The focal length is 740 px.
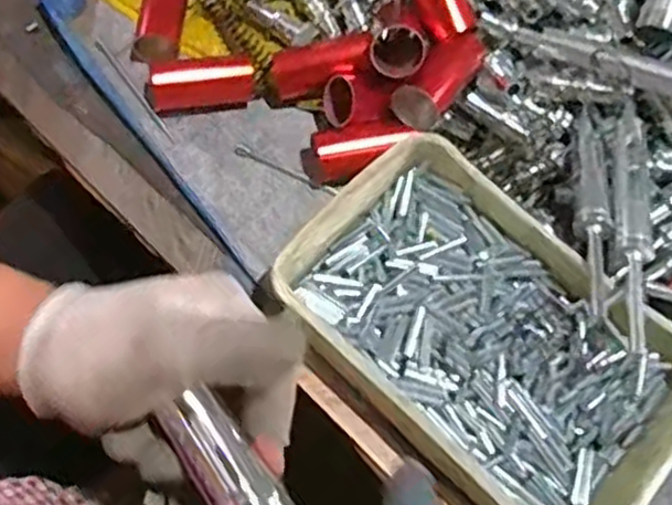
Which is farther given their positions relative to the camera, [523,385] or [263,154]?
[263,154]

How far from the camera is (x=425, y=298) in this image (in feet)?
1.36

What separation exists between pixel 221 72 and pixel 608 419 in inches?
11.29

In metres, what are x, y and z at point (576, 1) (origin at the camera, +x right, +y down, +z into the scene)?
(0.146, -0.156, 0.476)

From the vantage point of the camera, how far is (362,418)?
1.328 ft

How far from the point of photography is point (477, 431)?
0.40 metres

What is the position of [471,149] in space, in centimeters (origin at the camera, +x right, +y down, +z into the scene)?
(8.2, -6.5, 47.7)

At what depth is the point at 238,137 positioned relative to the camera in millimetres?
455

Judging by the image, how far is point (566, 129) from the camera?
460mm

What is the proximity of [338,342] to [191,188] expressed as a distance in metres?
0.13

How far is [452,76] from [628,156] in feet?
0.35

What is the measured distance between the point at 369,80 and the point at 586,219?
14.3cm

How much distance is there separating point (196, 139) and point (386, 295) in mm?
148

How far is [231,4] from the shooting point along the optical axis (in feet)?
1.59

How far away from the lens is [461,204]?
44.1 centimetres

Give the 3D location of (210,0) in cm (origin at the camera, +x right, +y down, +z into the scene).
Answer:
(-8.5, -16.9, 48.3)

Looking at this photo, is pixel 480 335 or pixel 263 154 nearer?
pixel 480 335

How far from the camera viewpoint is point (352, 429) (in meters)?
0.40

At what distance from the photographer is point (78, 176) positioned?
428 millimetres

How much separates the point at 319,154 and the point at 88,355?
0.681 feet
